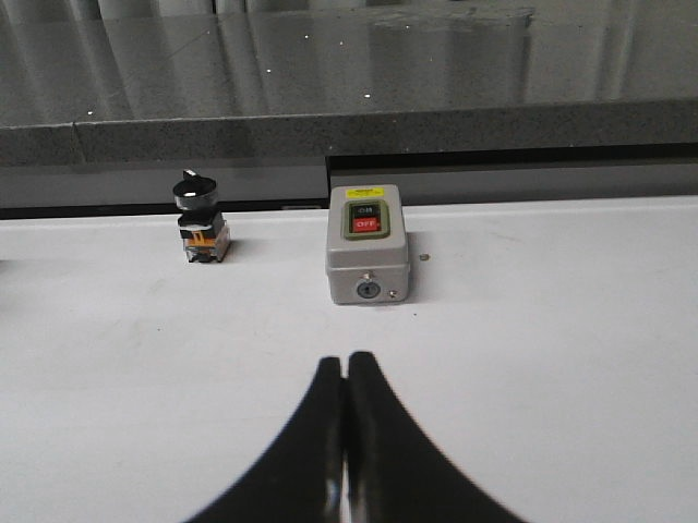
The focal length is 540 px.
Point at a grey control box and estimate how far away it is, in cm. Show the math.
Pixel: (366, 264)
Edges: (327, 244), (407, 244)
Size in the image = 407 − 327 = 80 px
Physical size ≈ 5.5 cm
Depth = focal length × physical size ÷ size in the image = 540 × 5.5 ÷ 80 = 37.1 cm
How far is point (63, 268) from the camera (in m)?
0.46
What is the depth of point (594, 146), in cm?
48.5
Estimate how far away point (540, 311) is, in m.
0.38
